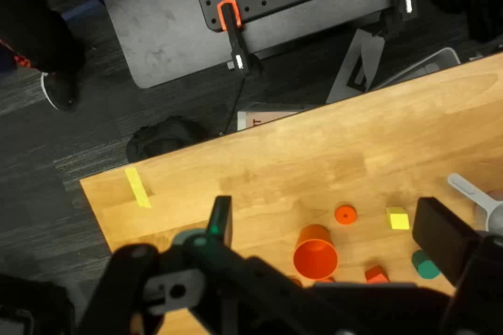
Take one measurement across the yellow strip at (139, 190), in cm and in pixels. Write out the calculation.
Physical size ≈ 8.7 cm
Endpoints: (129, 167), (146, 207)
Size in pixels = √((146 - 129)² + (207 - 167)²) = 43 px
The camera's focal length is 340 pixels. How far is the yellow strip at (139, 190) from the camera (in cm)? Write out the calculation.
Depth = focal length × physical size / size in pixels = 340 × 8.7 / 43 = 68.8 cm
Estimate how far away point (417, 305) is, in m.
0.089
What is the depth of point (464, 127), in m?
0.564
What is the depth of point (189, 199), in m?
0.673
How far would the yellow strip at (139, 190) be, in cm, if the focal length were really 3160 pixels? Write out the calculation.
Depth = focal length × physical size / size in pixels = 3160 × 8.7 / 43 = 639.3 cm
